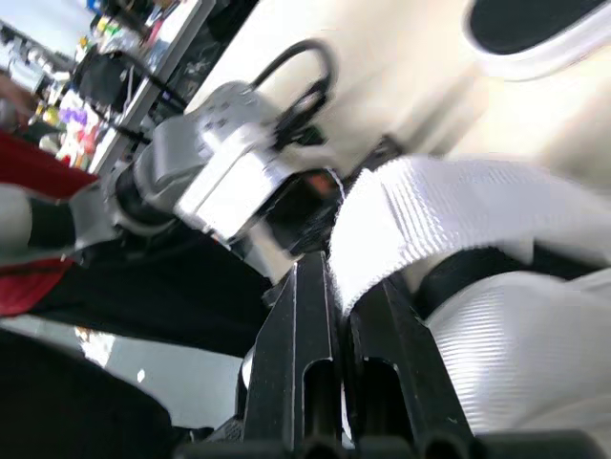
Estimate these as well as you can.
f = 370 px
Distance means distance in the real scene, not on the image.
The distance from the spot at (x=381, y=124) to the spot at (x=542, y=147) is 0.118m.
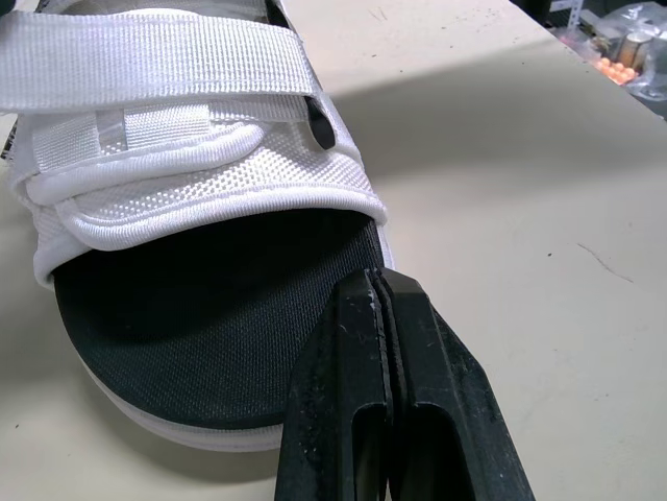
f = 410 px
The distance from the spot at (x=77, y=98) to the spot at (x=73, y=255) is 0.037m.
